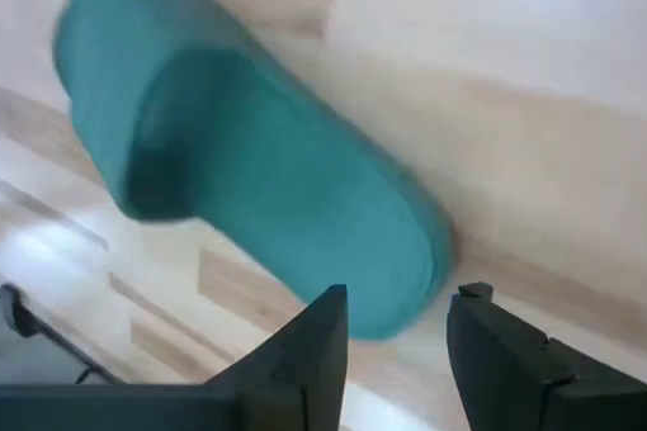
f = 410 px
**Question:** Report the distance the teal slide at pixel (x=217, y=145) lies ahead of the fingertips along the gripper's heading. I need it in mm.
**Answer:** I'd say 113 millimeters.

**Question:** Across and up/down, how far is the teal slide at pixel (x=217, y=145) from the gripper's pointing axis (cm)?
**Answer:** The sideways and vertical offset from the gripper's axis to the teal slide at pixel (x=217, y=145) is 8.1 centimeters left and 2.2 centimeters up.

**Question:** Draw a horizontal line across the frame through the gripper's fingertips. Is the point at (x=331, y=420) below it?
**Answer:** Yes.

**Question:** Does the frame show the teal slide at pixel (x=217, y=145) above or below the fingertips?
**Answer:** The teal slide at pixel (x=217, y=145) appears above the fingertips in the frame.

